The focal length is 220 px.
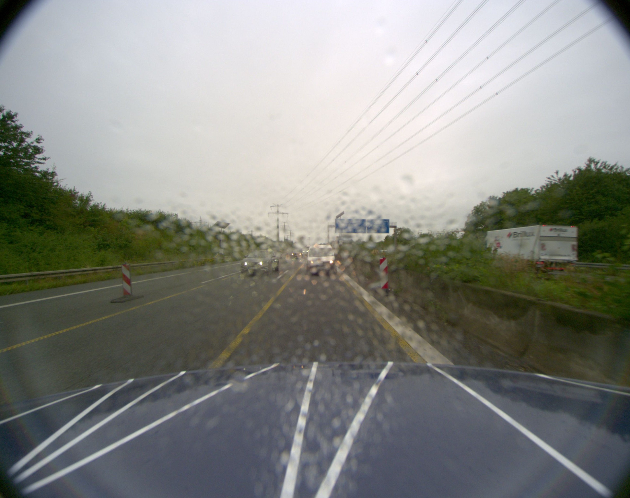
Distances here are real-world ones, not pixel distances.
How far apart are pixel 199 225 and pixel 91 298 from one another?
41.9 metres

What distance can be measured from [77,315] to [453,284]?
9.60 meters

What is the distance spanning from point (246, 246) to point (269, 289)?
54921 millimetres

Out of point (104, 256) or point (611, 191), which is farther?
point (611, 191)

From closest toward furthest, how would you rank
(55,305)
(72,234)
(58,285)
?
(55,305)
(58,285)
(72,234)

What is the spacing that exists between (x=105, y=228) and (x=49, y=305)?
1906 centimetres

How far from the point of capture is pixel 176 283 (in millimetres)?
11791

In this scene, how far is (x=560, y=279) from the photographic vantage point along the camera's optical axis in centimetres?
418

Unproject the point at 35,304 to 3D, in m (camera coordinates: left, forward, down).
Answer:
(9.76, 7.68, 1.82)

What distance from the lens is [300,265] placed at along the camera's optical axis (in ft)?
73.0

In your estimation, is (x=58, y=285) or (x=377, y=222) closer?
(x=58, y=285)

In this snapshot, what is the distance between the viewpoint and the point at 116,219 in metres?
26.6

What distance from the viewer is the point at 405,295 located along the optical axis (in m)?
6.45

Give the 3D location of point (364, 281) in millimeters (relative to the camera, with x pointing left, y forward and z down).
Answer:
(-2342, 10646, 1446)

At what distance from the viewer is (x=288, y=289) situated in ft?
30.6

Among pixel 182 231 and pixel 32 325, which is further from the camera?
pixel 182 231

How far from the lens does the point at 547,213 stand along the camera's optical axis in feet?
96.3

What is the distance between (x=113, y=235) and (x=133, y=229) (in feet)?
11.9

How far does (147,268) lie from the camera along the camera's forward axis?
16963 millimetres

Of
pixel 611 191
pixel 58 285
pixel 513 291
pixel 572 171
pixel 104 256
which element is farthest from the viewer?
pixel 572 171

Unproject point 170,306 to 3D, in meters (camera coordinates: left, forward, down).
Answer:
(4.48, 6.80, 1.70)

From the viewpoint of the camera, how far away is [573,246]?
41.8 ft

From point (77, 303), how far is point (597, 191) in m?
41.3
